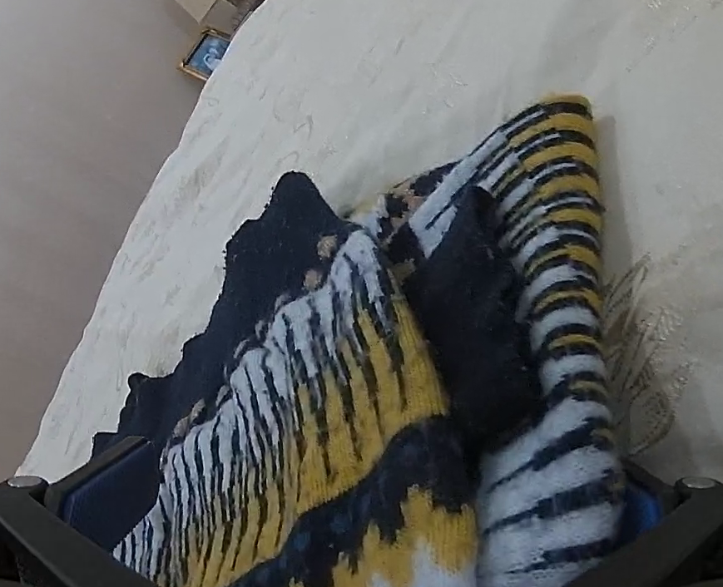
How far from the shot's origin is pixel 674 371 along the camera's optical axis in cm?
10.1

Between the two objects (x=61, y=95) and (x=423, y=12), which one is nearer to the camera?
(x=423, y=12)

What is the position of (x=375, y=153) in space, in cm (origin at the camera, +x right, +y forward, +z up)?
(0.6, 26.5, 6.0)

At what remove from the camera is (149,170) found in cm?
148.0

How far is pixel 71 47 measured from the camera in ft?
4.541

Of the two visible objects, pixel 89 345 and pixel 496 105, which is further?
pixel 89 345

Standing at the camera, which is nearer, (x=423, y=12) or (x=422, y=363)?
(x=422, y=363)

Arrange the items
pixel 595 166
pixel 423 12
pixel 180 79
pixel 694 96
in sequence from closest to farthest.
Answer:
1. pixel 694 96
2. pixel 595 166
3. pixel 423 12
4. pixel 180 79

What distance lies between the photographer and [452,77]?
239 millimetres

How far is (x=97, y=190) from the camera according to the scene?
1.413 metres

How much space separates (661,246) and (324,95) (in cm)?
31.1

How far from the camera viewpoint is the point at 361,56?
0.365 m

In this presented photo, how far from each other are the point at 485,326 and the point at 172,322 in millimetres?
323

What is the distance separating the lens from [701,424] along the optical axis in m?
0.093

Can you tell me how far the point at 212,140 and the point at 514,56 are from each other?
0.475m

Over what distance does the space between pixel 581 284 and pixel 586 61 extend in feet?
0.268

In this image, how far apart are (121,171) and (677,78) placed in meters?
1.496

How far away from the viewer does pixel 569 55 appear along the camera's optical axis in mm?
174

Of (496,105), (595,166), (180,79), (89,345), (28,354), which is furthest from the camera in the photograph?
(180,79)

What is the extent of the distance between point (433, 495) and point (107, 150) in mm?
1512

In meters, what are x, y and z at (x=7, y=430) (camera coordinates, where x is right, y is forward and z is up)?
(-0.823, 1.255, -0.313)

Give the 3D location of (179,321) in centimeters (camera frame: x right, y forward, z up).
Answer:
(-12.0, 39.9, -1.8)

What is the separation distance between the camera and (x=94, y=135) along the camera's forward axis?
4.631ft
